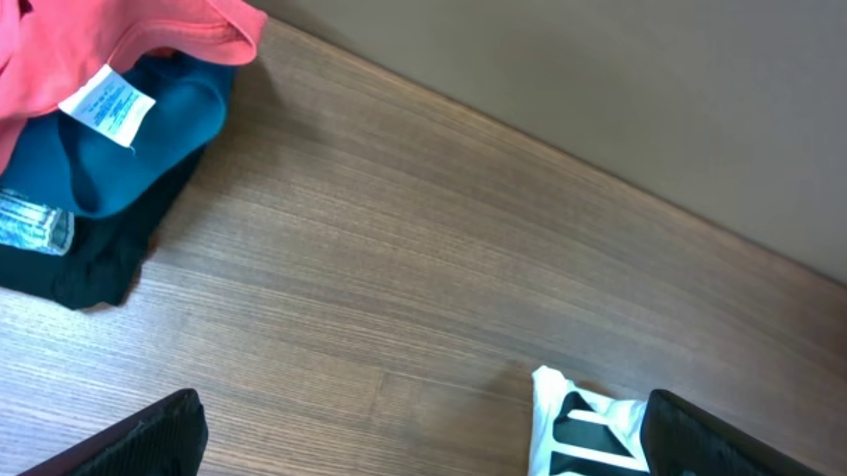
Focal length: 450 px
sideways and up-down gripper shift to the label seen at <109, 105> - 18.2 cm to the left; 3.5 cm up
the garment seen at <28, 225> lateral offset from jaws - 24.7 cm to the left
the garment seen at <28, 225> forward separation from the jaw tips along the tool axis - 18.4 cm
approach-axis distance from fingertips to the label seen at <109, 105> - 19.6 cm
